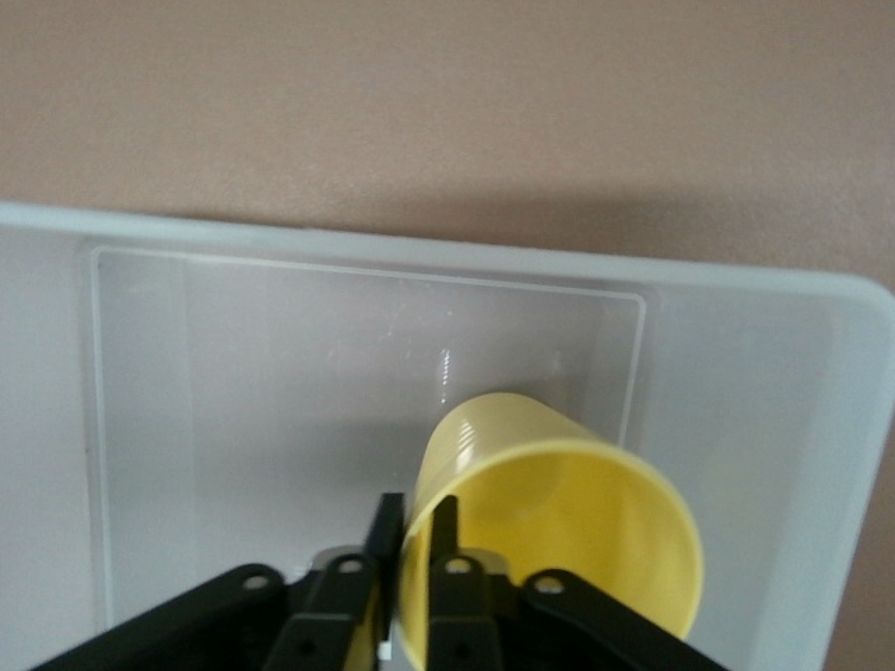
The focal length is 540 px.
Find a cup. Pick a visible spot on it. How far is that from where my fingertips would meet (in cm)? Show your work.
Where the fingertips would meet: at (417, 546), depth ~ 16.4 cm
Cup: at (560, 540), depth ~ 20.4 cm
Ahead = object depth - fingertip depth = 20.4 - 16.4 = 4.0 cm
Right of the fingertips ~ 5.1 cm
Down from the fingertips ~ 1.3 cm
Total distance = sqrt(ahead**2 + right**2 + down**2) = sqrt(4.0**2 + 5.1**2 + 1.3**2) = 6.6 cm
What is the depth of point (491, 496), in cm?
21.9
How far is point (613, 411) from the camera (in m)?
0.215
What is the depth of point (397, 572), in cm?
13.5
